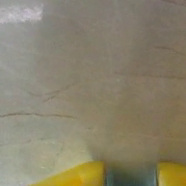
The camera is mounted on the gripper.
Input: how far away is point <181, 180> from the camera in this shot
(Unit: millimetres)
Output: The depth is 80 millimetres.
Input: Estimate how far from the lens point <103, 141> is. (Unit: millimetres)
Output: It's roughly 90 millimetres from the lens.
Input: Is it point <1, 105> or point <152, 5> that's closer to the camera?
Output: I'd say point <152, 5>.
Input: Depth of point <121, 19> from the viewer in millimetres?
Output: The camera is 69 millimetres from point <121, 19>.
Input: distance camera point <91, 15>
(Unit: millimetres)
Output: Maybe 69 millimetres.
Input: Point <82, 37> is how far from the camera in millimetres?
Output: About 72 millimetres.
